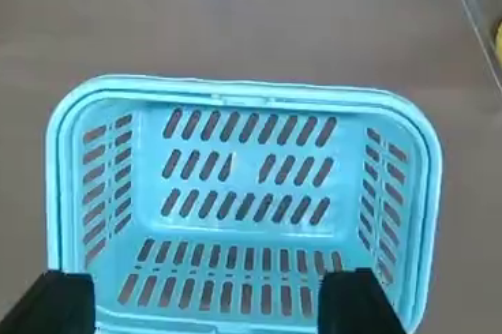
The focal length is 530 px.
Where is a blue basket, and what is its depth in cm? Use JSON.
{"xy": [208, 201], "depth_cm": 62.0}
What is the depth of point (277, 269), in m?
0.56
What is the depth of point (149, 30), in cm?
59.3
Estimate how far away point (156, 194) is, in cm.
62.2
